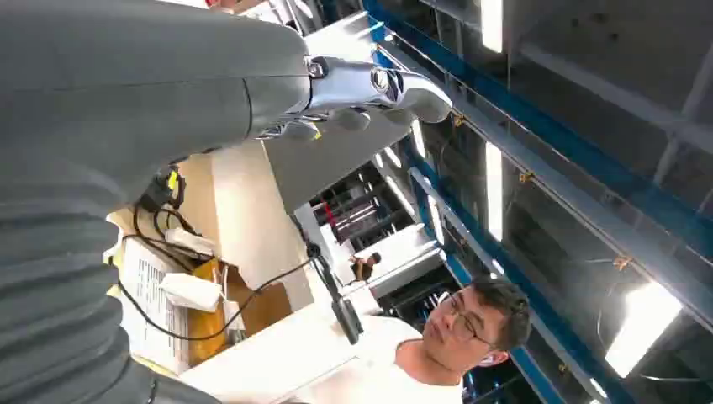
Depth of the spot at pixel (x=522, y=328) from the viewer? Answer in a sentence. The z-distance from the camera to the spot at pixel (x=522, y=328) is 0.701 m.
